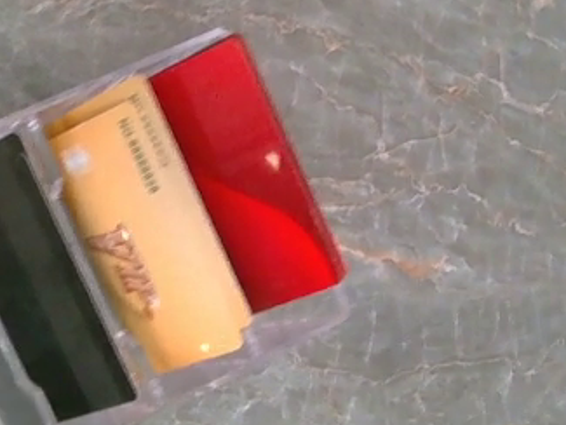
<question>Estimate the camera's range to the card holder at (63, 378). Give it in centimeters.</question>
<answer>21.4 cm.</answer>
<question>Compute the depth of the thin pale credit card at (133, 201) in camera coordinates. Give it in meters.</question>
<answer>0.218 m.</answer>
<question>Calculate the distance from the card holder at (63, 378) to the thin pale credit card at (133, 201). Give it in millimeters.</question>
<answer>60 mm.</answer>
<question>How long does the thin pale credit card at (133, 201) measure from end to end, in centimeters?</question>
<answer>8.9 cm.</answer>
